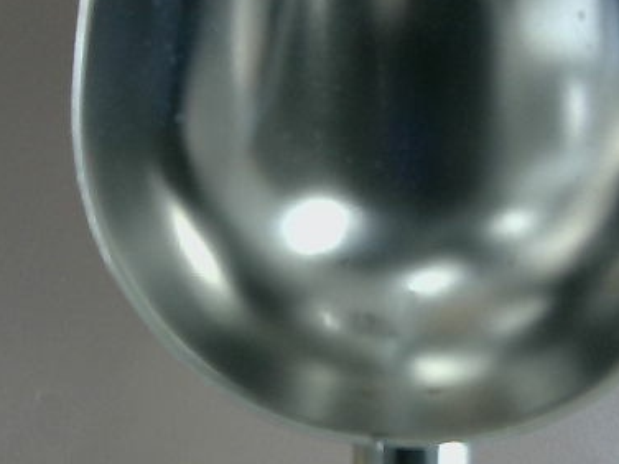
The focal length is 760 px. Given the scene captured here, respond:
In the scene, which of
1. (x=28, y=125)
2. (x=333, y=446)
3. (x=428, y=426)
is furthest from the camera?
(x=333, y=446)

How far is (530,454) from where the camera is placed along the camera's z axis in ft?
1.154

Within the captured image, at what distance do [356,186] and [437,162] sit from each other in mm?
15

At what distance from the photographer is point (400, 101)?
13.6 cm

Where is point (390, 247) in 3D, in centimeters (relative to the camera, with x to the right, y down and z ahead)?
(1.5, 0.3, 13.6)

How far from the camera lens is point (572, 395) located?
12.6 centimetres

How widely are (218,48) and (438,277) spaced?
57 millimetres

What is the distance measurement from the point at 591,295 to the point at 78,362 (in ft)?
0.836

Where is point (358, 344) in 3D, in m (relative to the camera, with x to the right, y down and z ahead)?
(0.009, 0.020, 0.134)

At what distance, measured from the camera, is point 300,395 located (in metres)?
0.130

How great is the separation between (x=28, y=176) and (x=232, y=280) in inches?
8.20

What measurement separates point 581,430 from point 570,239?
0.248 m

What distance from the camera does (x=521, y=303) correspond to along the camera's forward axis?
13.3 cm

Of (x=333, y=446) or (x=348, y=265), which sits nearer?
(x=348, y=265)

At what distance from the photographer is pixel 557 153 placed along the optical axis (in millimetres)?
135

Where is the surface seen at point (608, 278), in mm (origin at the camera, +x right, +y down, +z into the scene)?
(54, 8, 135)

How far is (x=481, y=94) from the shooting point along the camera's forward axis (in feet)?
0.442

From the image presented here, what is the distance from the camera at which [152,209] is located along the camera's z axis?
0.137m

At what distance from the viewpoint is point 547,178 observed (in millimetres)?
135

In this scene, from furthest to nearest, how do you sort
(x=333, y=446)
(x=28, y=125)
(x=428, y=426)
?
(x=333, y=446) > (x=28, y=125) > (x=428, y=426)

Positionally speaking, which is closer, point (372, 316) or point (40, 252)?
point (372, 316)

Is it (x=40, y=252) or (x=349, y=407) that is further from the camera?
(x=40, y=252)
